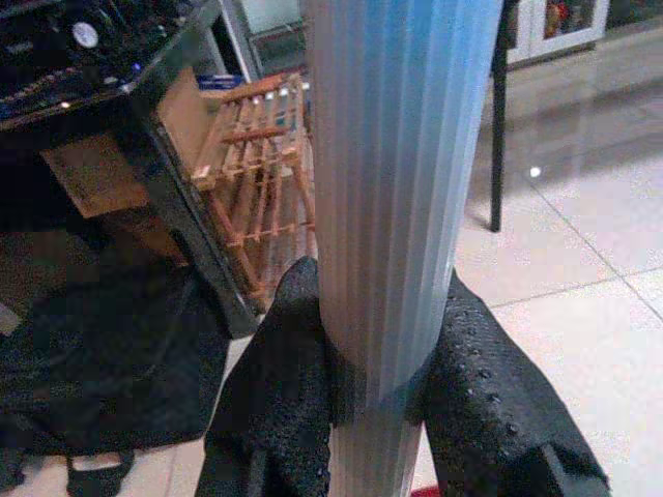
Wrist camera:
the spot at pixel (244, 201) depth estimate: 1.11m
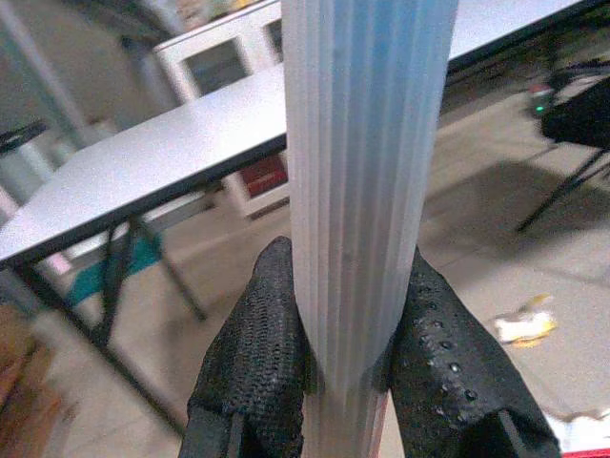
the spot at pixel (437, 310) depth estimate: 0.06m
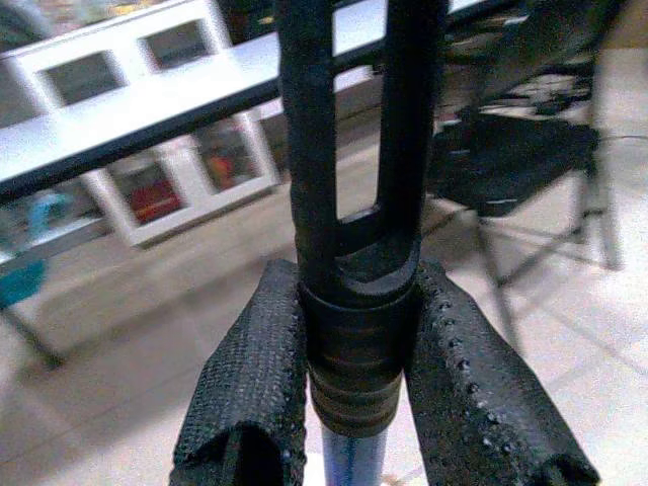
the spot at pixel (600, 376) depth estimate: 0.77m
